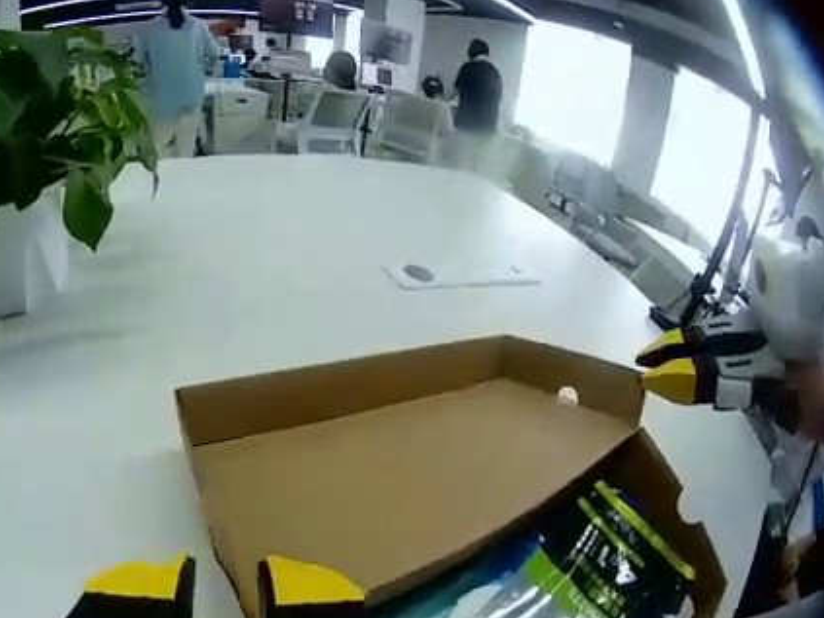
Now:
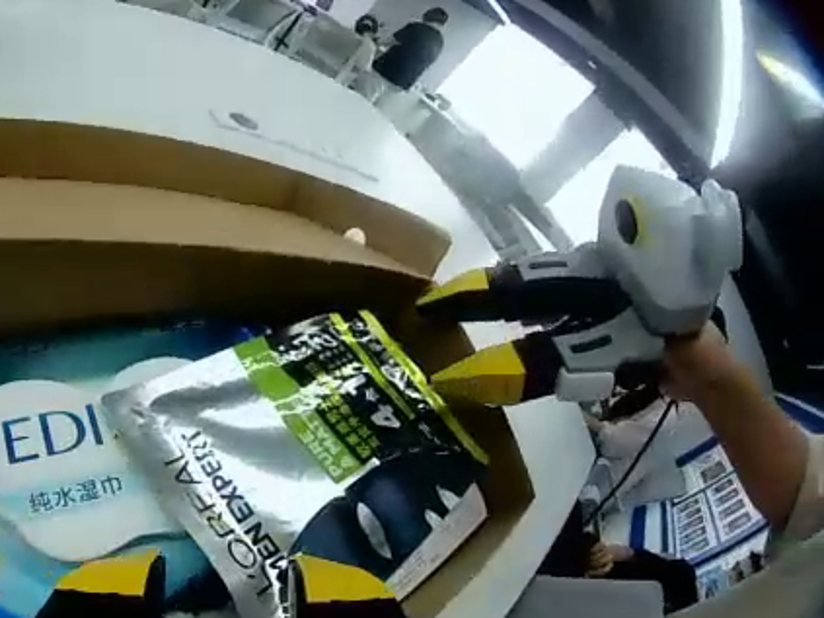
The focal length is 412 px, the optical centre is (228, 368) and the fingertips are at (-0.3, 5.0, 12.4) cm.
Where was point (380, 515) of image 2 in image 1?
out of view
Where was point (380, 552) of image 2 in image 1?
out of view
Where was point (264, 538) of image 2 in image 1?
out of view
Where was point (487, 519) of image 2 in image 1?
[695, 615]
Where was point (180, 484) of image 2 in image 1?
out of view
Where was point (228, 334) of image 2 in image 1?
[515, 552]
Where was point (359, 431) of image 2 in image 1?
[610, 596]
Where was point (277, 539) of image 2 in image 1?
out of view
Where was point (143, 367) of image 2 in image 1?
[464, 605]
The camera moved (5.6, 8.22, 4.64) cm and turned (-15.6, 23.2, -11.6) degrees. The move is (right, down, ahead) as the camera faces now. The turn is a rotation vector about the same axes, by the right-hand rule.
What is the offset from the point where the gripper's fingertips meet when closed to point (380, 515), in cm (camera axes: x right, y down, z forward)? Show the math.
Match in image 1: out of view, so can't triangulate
Estimated depth ≈ 14.9 cm
Right of the camera ≈ 6.1 cm
Down from the camera ≈ 5.9 cm
From the fingertips = (right, down, depth) − fingertips = (6.1, 5.9, 14.9) − (-0.3, 5.0, 12.4) = (6.4, 0.9, 2.5) cm
If I closed now, would that point be between the fingertips? no
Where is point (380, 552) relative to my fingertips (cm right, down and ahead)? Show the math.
Match in image 1: out of view, so can't triangulate
Estimated depth ≈ 14.1 cm
Right of the camera ≈ 5.9 cm
Down from the camera ≈ 7.2 cm
From the fingertips = (right, down, depth) − fingertips = (5.9, 7.2, 14.1) − (-0.3, 5.0, 12.4) = (6.2, 2.2, 1.7) cm
If I closed now, would that point be between the fingertips? no
